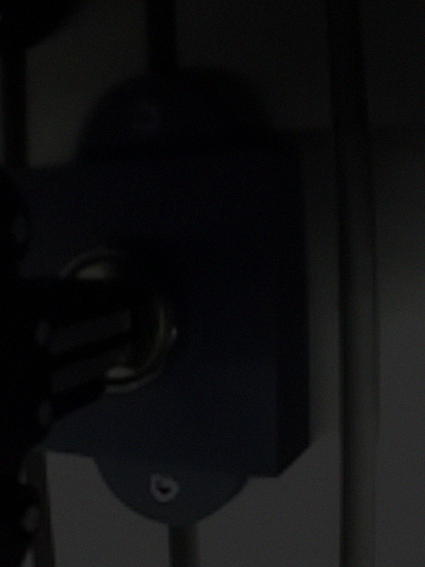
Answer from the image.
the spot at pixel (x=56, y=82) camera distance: 22.1 cm
